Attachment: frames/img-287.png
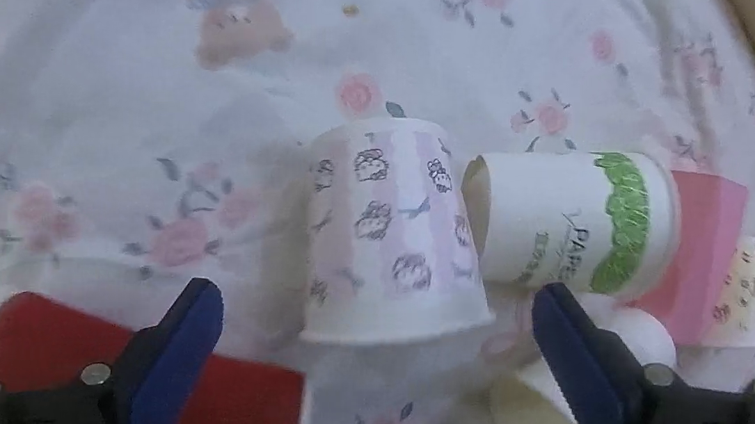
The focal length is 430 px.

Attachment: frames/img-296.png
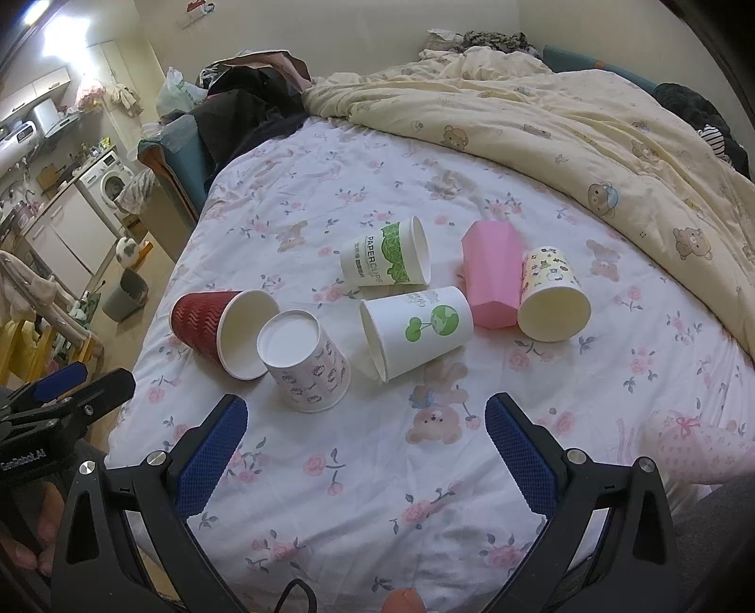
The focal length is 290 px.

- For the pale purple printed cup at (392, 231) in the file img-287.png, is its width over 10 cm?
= no
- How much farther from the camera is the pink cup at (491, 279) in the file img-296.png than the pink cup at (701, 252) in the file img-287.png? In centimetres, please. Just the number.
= 6.1
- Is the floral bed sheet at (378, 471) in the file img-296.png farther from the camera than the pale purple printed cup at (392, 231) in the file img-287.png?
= yes
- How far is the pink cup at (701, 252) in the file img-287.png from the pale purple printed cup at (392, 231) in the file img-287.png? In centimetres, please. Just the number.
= 18.1
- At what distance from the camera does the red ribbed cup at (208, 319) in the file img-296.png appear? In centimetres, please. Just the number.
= 23.7
